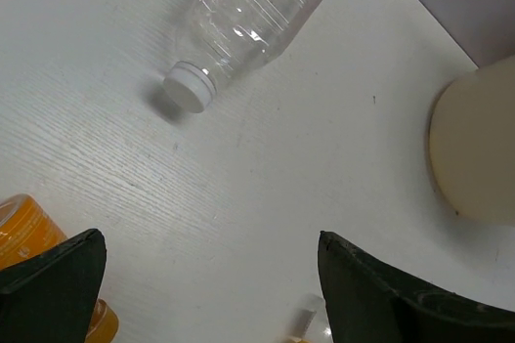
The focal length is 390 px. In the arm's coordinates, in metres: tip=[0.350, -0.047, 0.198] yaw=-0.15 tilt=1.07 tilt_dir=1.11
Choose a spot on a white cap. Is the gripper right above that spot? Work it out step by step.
White cap: pixel (188, 85)
Where the gripper would land: (106, 236)
Gap right in the picture ≈ 0.043 m
Gap up in the picture ≈ 0.114 m
Picture right, in the arm's axes = (cos(yaw), sin(yaw)) = (cos(-0.15), sin(-0.15)) = (0.989, -0.149)
Picture up, in the arm's axes = (-sin(yaw), cos(yaw)) = (0.149, 0.989)
Move = gap right × picture right + gap up × picture up = 0.043 × (0.989, -0.149) + 0.114 × (0.149, 0.989) = (0.060, 0.106) m
New position = tip + move = (0.350, -0.047) + (0.060, 0.106) = (0.410, 0.059) m
Distance to move = √(0.060² + 0.106²) = 0.122 m
Lined up (within 0.02 m)? 0.122 ≥ 0.02, so no
